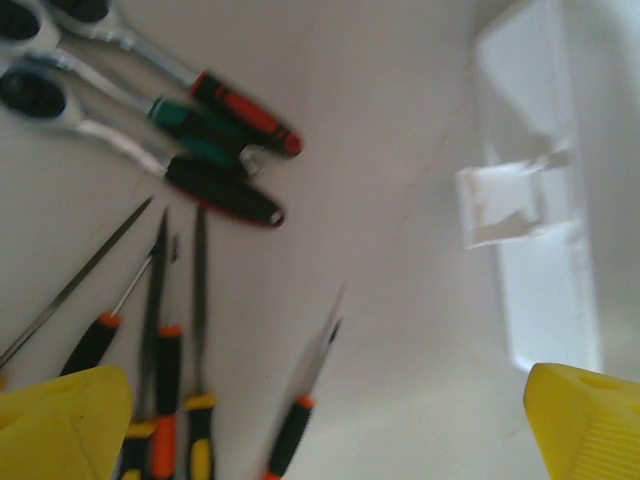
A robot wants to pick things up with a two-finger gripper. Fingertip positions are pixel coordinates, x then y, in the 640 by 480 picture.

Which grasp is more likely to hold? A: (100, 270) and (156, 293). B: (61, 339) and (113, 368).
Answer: B

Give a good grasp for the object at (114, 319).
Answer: [[62, 327], [128, 358]]

